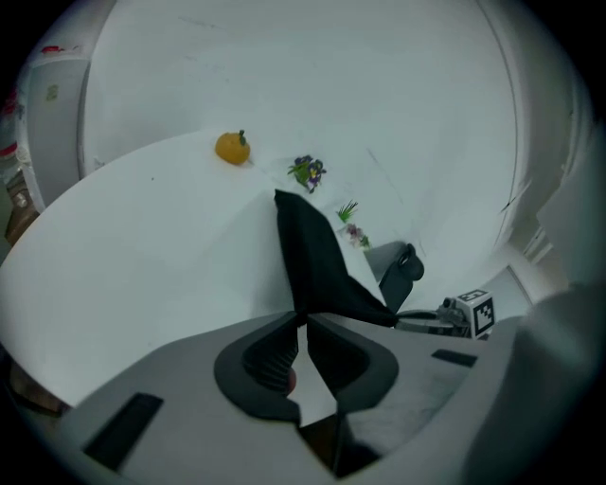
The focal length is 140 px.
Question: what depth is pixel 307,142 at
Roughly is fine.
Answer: 41 cm, roughly.

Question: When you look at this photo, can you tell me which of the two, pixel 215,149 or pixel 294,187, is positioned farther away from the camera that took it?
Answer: Pixel 294,187, by depth.

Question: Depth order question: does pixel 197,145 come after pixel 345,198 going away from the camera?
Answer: no

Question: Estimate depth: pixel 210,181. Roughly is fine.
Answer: Roughly 26 cm.

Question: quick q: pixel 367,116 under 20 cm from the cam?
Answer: no

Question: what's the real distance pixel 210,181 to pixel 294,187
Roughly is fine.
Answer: 25 cm

